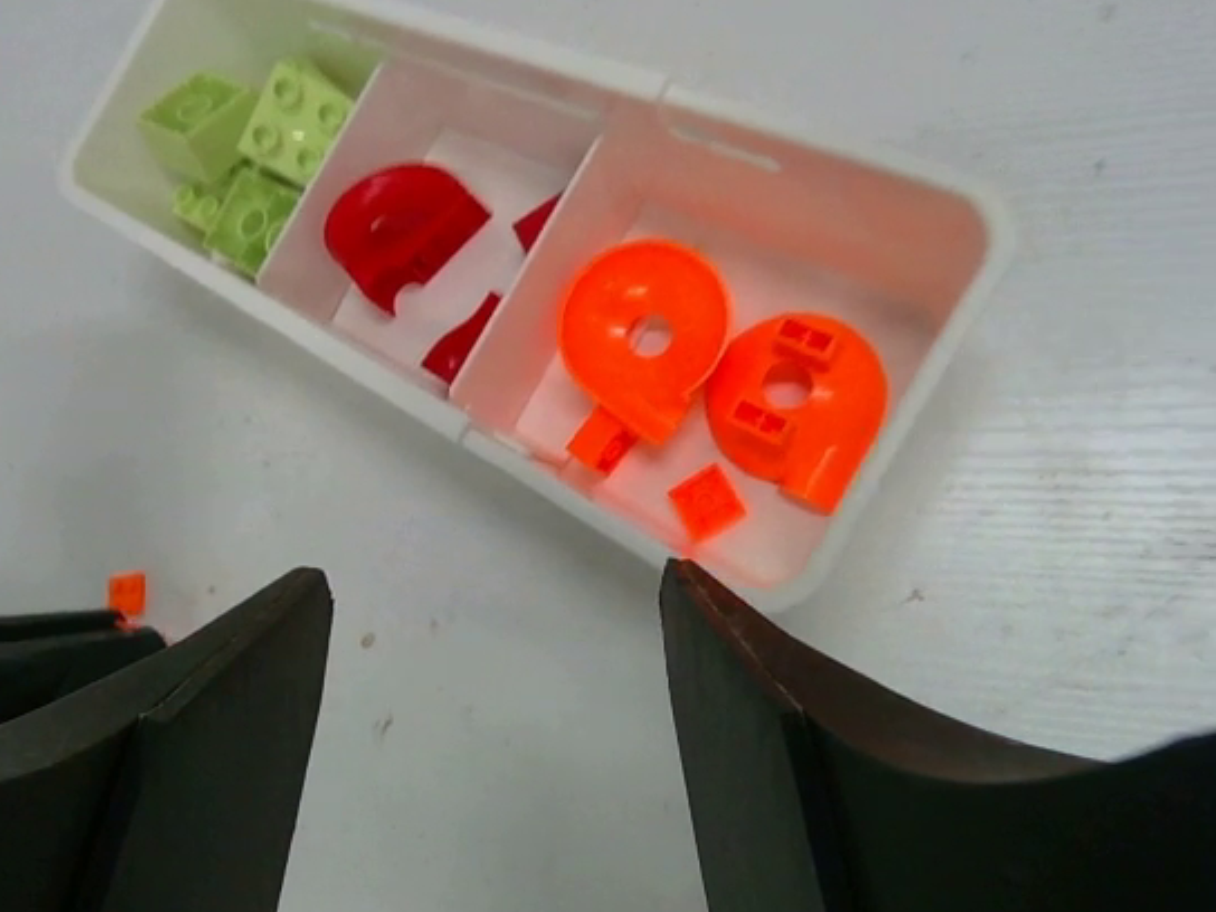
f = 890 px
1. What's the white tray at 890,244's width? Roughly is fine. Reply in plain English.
The true width of the white tray at 890,244 is 10 cm.
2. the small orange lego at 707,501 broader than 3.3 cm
nope
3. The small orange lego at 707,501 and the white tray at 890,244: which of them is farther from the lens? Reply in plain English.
Ranking the small orange lego at 707,501 and the white tray at 890,244 by depth, the farther comes out as the small orange lego.
